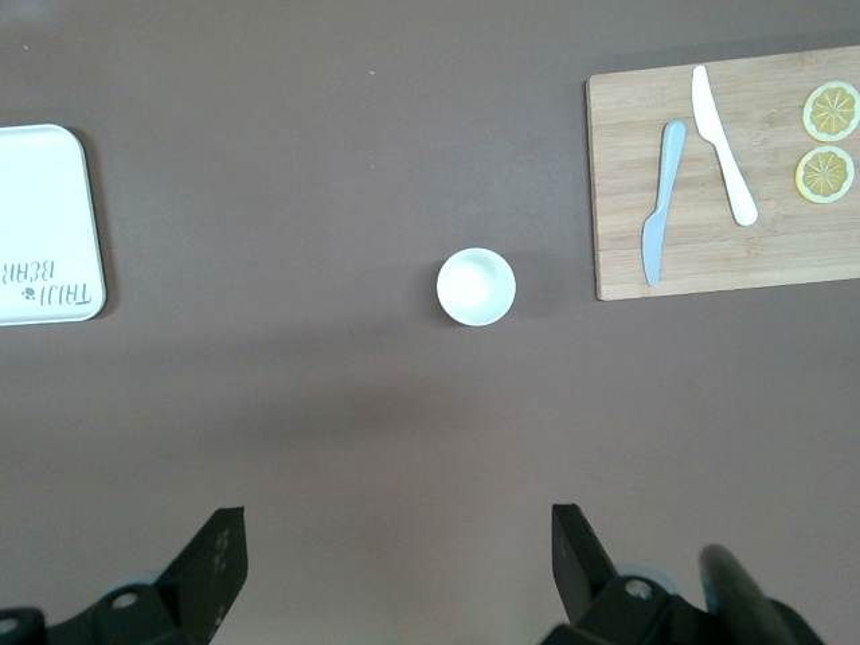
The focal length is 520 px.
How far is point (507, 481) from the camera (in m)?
0.621
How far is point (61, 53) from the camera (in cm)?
56.6
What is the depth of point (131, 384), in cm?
61.8
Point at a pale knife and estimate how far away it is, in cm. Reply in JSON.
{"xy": [745, 211], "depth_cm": 56.0}
